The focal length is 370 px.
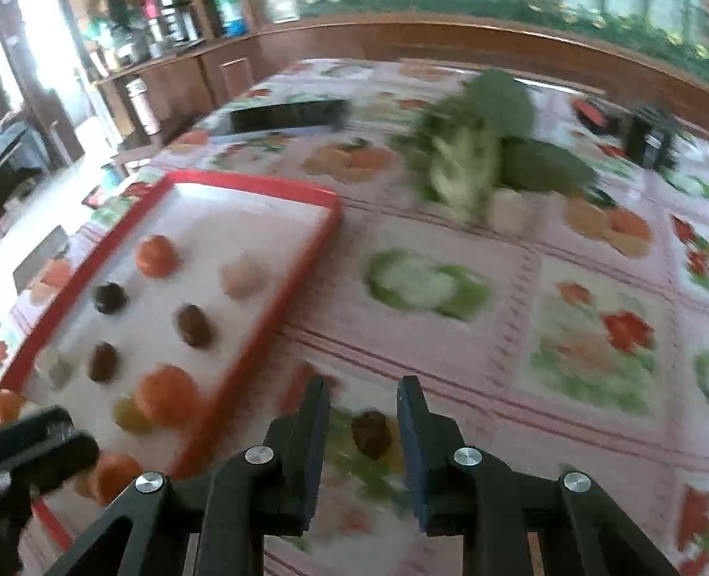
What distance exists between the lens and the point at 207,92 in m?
1.230

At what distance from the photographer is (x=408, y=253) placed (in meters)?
0.247

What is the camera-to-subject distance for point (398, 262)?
0.243m

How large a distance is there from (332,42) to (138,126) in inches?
40.05

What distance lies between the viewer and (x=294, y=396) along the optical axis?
19.4 cm

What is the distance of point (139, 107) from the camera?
1135 millimetres

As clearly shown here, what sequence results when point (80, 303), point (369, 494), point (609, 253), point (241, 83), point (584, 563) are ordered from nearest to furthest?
point (584, 563), point (369, 494), point (609, 253), point (80, 303), point (241, 83)

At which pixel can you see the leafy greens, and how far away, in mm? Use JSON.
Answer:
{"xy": [473, 134], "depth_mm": 272}

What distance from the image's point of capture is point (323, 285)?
239mm

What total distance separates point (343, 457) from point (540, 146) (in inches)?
12.65

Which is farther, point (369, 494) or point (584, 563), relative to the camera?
point (369, 494)

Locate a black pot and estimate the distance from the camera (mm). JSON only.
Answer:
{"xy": [652, 137], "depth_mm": 259}

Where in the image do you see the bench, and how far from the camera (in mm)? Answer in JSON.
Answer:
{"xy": [587, 312], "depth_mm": 198}

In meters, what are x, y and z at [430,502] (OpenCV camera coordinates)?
(0.015, 0.043, 0.063)

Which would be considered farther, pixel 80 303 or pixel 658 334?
pixel 80 303

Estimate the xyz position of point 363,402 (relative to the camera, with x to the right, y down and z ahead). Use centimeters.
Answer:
(0.4, 6.0, 18.7)

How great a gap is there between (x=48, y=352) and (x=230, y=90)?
1.379 meters

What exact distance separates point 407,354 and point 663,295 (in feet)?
0.646

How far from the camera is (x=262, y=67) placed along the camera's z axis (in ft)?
4.027

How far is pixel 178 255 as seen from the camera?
27.8cm
